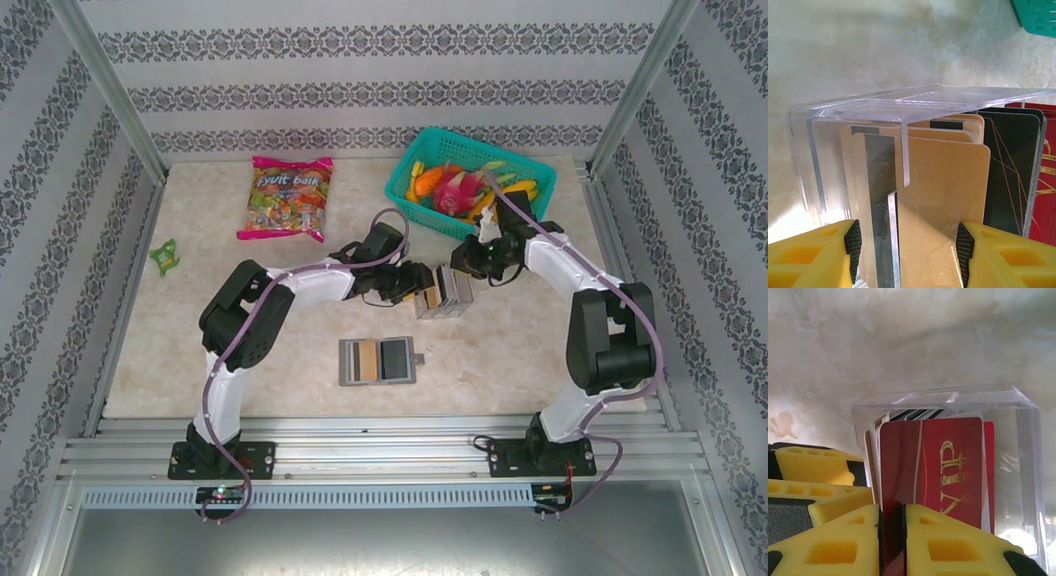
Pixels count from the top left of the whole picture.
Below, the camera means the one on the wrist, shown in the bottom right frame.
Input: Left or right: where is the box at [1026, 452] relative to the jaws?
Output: Should be right.
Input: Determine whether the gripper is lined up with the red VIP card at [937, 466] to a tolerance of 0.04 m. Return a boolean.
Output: True
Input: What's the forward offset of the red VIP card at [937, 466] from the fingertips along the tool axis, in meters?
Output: I'd say 0.023 m.
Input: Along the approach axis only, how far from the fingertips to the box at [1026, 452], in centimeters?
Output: The box at [1026, 452]: 6.2 cm.
